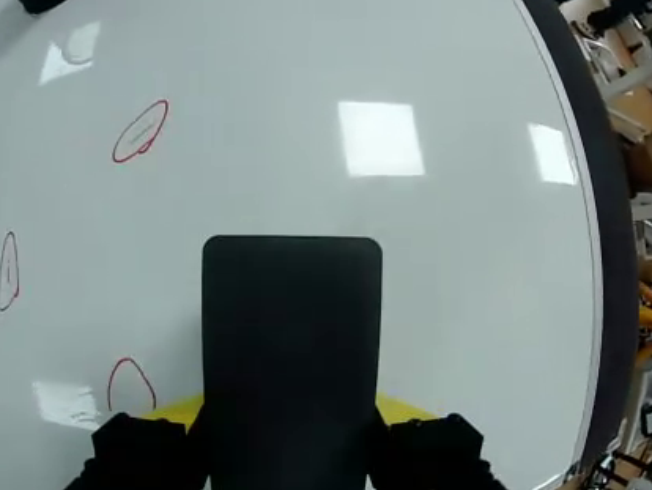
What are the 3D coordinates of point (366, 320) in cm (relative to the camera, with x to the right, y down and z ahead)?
(1.1, 2.0, 8.5)

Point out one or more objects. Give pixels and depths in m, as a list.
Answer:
- whiteboard [388, 52]: 0.196 m
- eraser [290, 385]: 0.081 m

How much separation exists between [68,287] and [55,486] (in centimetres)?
15.5

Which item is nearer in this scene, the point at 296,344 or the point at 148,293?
the point at 296,344

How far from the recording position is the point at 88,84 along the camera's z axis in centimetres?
16.0

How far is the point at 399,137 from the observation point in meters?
0.190

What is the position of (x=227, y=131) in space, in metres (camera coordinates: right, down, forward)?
(-0.053, -0.064, 0.173)

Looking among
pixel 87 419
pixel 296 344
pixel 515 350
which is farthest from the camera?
pixel 515 350

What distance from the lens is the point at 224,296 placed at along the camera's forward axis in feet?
0.266

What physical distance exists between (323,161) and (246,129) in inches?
1.83

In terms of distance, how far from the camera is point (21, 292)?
14.1cm

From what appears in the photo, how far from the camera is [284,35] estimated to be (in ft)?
0.607

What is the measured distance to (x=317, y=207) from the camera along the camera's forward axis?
0.580 ft

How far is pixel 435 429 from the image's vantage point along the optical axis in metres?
0.073

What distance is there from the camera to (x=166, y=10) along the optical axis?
0.174m

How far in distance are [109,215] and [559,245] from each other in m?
0.305

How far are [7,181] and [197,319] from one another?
0.171 m

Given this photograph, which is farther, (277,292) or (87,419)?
(87,419)
